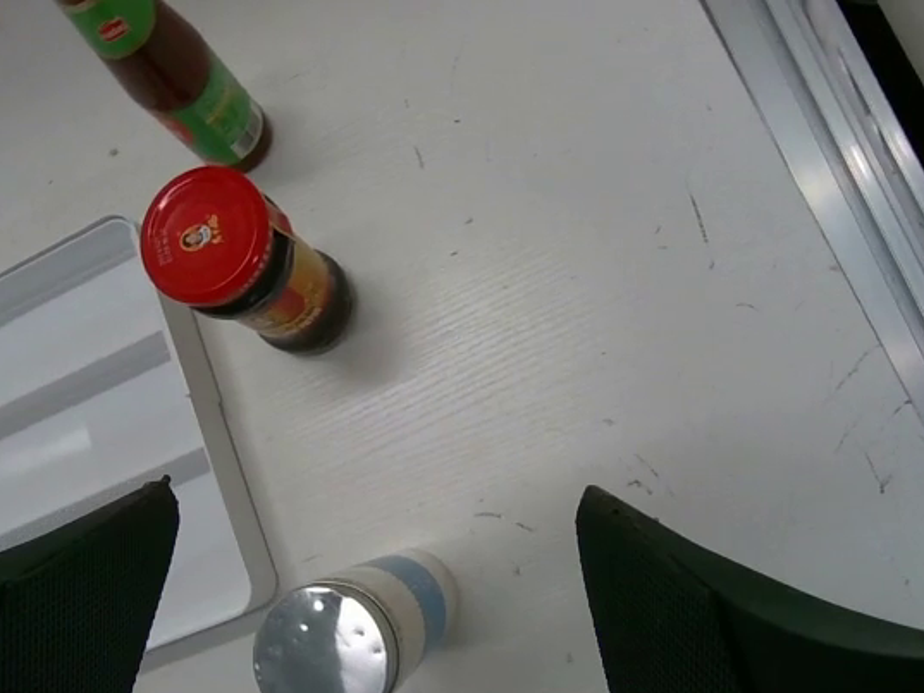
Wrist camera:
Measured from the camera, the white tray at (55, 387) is 471mm away.
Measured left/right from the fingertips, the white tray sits 239mm left.
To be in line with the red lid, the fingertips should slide 86mm left.
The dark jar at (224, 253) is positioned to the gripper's left.
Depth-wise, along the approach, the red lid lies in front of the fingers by 184mm.
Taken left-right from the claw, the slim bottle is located 123mm left.
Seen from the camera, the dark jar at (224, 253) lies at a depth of 306mm.
